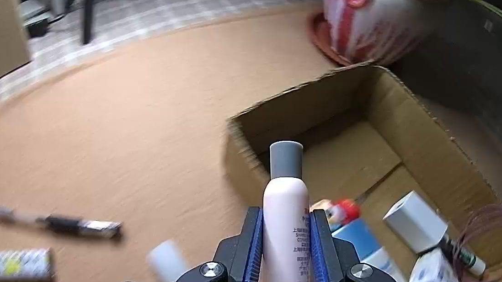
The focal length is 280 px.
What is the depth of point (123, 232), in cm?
17.5
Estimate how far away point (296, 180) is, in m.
0.121
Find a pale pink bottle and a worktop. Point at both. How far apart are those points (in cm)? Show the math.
Pale pink bottle: pixel (285, 232), depth ~ 10.9 cm
Worktop: pixel (102, 127), depth ~ 21.6 cm
Offset across the image ~ 17.3 cm
Depth offset = 21.6 - 10.9 = 10.7 cm
Straight-line distance = sqrt(offset across the image**2 + depth offset**2) = sqrt(17.3**2 + 10.7**2) = 20.3 cm
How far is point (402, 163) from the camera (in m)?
0.274
